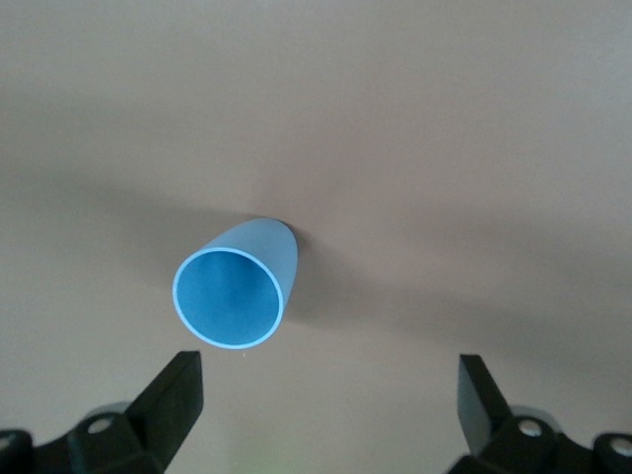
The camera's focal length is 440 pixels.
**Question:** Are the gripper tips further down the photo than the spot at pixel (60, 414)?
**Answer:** no

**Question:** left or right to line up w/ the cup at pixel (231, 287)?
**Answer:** left

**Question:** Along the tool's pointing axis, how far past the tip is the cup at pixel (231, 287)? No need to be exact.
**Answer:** approximately 20 cm

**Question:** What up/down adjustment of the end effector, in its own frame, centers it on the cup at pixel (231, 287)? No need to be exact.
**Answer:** down: 3 cm

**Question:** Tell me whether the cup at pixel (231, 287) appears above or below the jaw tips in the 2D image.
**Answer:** above

